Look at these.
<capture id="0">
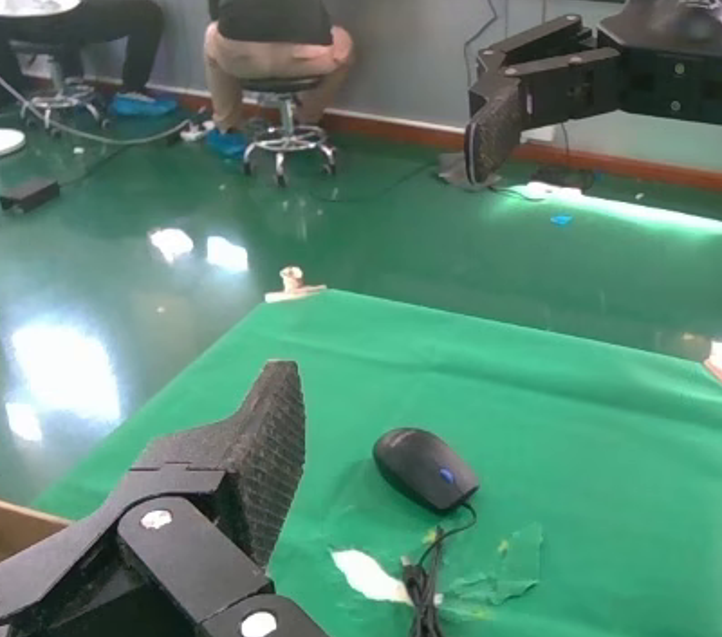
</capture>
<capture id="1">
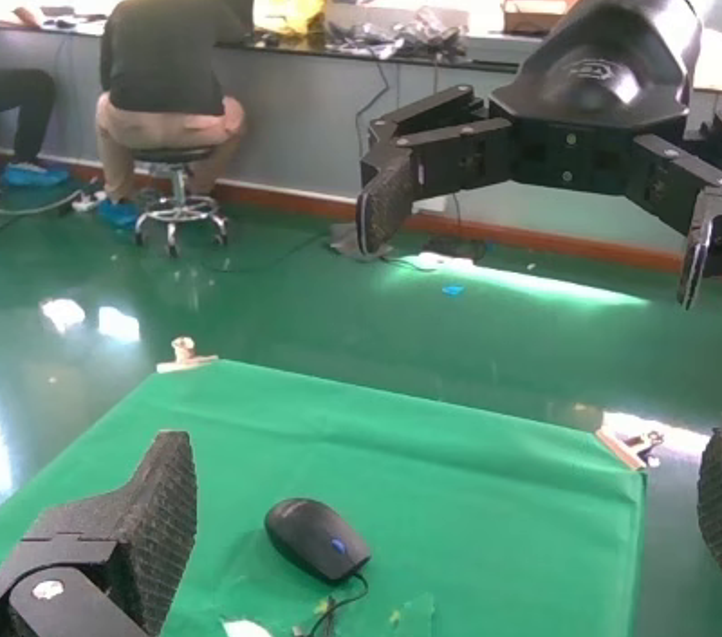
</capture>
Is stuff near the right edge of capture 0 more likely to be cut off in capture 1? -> no
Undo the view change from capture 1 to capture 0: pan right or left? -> right
